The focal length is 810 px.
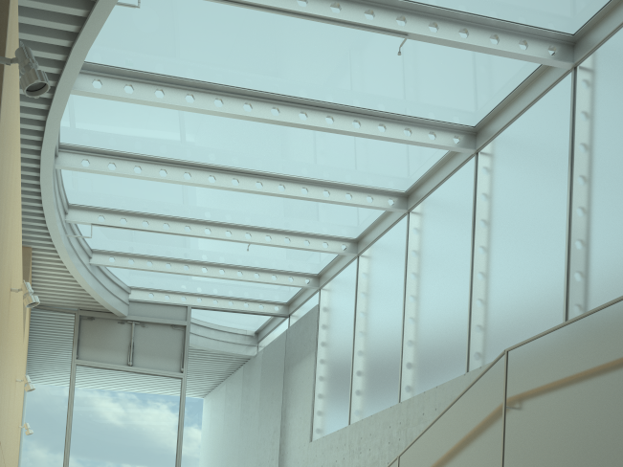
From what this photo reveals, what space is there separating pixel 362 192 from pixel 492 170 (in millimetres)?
2220

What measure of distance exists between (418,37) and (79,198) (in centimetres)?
545

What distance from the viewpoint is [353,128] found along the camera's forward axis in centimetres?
962

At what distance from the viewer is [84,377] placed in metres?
14.3

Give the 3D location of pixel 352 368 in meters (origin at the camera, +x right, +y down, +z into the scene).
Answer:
(0.63, 1.94, 12.34)

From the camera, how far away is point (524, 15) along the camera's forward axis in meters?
8.25

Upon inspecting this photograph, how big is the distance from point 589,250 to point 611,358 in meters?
3.27

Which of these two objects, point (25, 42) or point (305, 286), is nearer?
point (25, 42)

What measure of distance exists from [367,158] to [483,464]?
19.1ft

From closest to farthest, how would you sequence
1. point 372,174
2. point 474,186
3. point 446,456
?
1. point 446,456
2. point 474,186
3. point 372,174

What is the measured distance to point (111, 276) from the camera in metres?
14.4

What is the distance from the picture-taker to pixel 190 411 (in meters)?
14.7

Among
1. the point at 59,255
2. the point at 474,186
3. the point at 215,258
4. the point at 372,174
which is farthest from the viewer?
the point at 215,258

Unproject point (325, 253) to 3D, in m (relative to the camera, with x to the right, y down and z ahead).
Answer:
(0.23, 0.32, 13.60)

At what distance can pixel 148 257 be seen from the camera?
13.7 meters

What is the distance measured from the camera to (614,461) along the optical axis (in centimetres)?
416

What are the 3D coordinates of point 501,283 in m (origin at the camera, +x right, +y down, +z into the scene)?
(1.96, 0.52, 8.82)

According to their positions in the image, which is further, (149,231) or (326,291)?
(326,291)

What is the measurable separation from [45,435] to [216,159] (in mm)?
6226

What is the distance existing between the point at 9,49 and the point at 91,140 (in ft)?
18.7

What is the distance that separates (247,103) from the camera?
930 centimetres

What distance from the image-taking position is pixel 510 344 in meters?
8.37

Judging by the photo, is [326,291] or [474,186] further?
[326,291]
